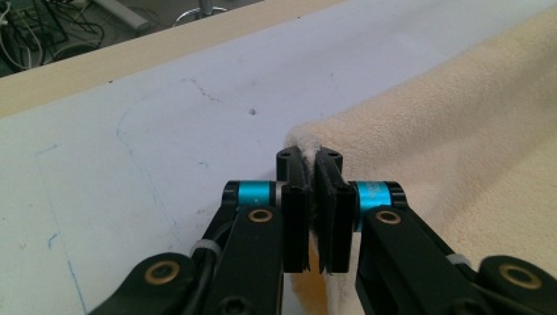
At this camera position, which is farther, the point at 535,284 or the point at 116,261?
the point at 116,261

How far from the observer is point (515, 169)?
0.206 metres

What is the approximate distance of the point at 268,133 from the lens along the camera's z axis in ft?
0.698

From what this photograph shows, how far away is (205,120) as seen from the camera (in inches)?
8.52

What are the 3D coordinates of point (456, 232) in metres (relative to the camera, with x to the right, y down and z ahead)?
(0.110, 0.047, 0.176)

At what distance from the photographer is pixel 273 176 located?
0.628ft

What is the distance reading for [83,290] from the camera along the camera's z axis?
14.6 cm

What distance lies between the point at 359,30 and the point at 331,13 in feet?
0.133

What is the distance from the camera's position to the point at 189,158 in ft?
0.643

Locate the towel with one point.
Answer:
(460, 131)

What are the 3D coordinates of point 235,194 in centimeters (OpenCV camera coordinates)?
(-1.3, 1.1, 8.5)

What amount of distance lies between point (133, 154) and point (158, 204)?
0.045m

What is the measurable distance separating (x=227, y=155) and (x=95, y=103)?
117 mm

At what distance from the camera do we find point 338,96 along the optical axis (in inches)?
9.44

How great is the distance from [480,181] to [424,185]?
0.149 ft

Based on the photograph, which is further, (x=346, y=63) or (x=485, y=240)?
(x=346, y=63)

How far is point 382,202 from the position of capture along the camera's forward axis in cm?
8.1

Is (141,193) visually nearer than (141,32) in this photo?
Yes
